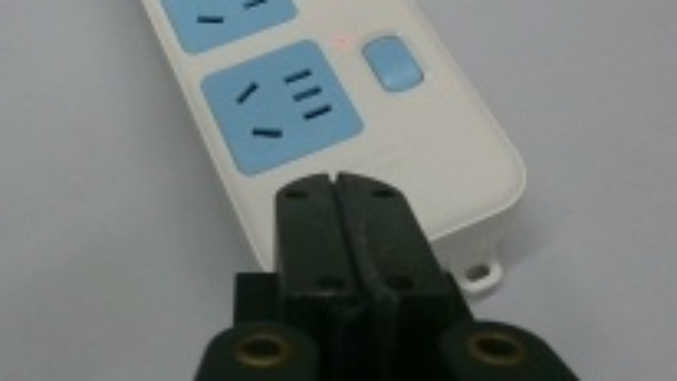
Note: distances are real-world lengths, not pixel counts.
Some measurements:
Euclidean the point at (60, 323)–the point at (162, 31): 0.086 metres
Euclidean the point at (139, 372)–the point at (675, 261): 0.147 metres
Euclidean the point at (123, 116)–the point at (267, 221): 0.077 metres
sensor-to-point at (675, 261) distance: 0.202 metres
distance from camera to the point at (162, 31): 0.199 metres
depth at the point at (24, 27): 0.237 metres
